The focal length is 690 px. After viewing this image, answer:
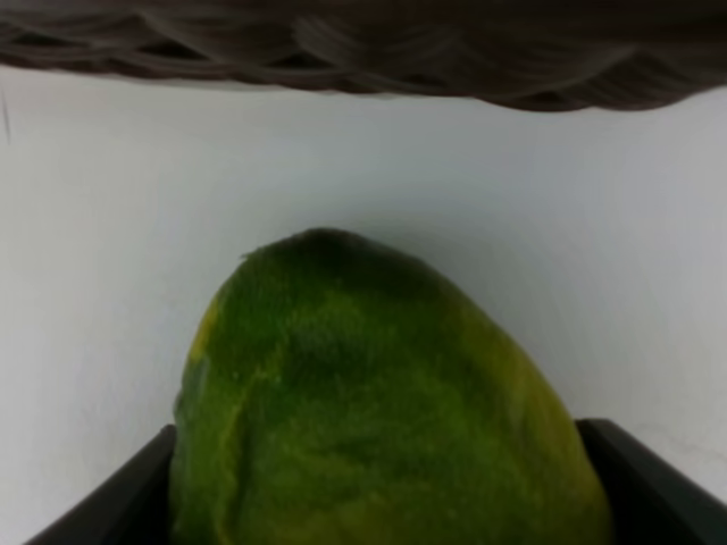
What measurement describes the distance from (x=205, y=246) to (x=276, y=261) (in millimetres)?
46

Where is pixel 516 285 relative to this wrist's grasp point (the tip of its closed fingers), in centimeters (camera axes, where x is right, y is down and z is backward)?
(2.3, -2.8, -0.1)

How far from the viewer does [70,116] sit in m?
0.121

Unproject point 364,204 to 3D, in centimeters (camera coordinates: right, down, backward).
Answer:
(-0.1, -1.3, -12.3)

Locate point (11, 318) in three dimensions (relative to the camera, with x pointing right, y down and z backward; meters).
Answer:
(-0.061, 0.007, -0.119)

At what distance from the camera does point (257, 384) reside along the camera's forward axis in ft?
0.236

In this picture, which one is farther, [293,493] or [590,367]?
[590,367]

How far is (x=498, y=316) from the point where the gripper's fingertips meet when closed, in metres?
0.030

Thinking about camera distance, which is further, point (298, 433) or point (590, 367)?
point (590, 367)

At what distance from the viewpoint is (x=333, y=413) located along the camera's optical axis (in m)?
0.069

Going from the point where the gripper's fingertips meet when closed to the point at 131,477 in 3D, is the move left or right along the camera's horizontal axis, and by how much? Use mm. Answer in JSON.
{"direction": "left", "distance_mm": 32}

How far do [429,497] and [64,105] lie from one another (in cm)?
9.5

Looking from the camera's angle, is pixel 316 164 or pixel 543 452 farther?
pixel 316 164

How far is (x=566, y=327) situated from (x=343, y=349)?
67mm

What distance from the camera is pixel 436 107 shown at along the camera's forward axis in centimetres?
12.4

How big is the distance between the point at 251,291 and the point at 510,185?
6.3 cm

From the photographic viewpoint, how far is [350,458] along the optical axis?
0.067m

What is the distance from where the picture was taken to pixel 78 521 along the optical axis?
0.076 m

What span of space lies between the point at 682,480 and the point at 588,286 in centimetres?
4.9

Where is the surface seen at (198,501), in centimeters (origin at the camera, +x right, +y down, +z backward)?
(-1.8, 2.3, -7.2)

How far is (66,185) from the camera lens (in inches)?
4.74

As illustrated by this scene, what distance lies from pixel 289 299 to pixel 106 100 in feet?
0.223

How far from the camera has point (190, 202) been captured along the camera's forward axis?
0.402ft

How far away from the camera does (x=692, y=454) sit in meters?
0.128
